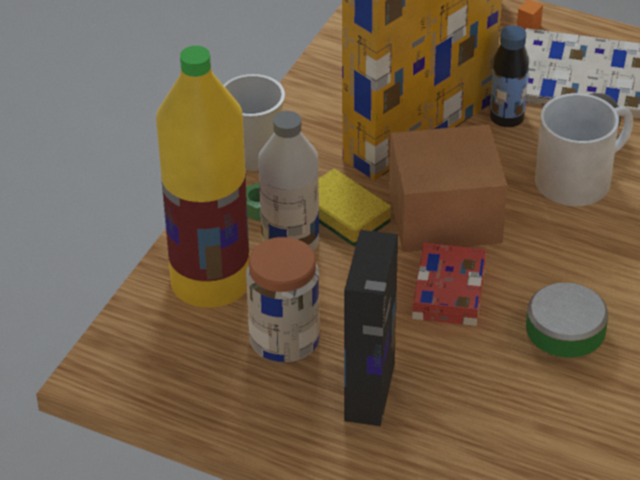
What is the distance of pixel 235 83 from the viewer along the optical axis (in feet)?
7.12

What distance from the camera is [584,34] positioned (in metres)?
2.37

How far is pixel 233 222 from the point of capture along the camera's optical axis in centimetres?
195.9

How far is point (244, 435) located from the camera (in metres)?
1.90

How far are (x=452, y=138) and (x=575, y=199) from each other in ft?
0.54

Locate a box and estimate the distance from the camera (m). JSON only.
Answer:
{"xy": [447, 187], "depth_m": 2.034}

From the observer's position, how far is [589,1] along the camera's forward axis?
3.61 m

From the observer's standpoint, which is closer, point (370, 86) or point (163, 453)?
point (163, 453)

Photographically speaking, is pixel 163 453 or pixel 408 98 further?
pixel 408 98

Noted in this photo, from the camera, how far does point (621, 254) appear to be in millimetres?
2083

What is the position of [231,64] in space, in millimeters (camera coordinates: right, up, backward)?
(-164, 326, -3477)

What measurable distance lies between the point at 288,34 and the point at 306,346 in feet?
5.46

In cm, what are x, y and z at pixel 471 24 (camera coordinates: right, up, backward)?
(17.4, 24.8, -215.2)

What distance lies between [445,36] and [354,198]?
21.2 centimetres

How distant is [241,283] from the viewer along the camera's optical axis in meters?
2.03

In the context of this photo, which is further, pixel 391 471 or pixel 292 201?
pixel 292 201

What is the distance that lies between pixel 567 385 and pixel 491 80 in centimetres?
46.1

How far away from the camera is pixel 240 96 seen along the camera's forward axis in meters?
2.18
